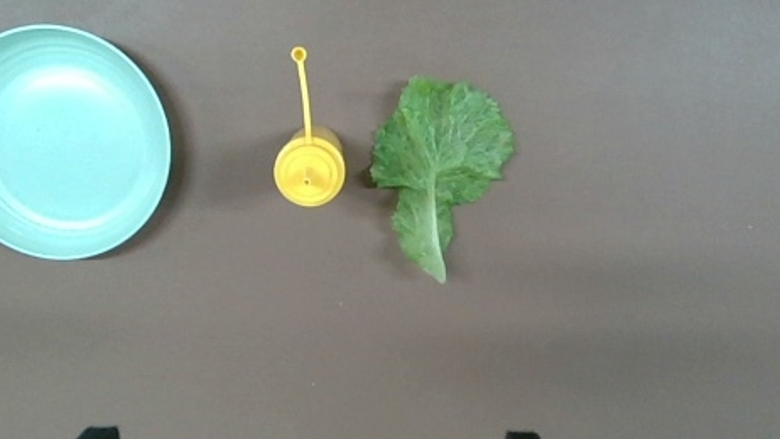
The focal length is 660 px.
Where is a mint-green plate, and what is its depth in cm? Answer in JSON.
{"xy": [51, 122], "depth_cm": 56.9}
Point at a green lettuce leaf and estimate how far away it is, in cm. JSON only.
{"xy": [446, 142], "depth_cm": 56.1}
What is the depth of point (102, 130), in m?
0.571
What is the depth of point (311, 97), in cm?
57.3
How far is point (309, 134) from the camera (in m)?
0.442
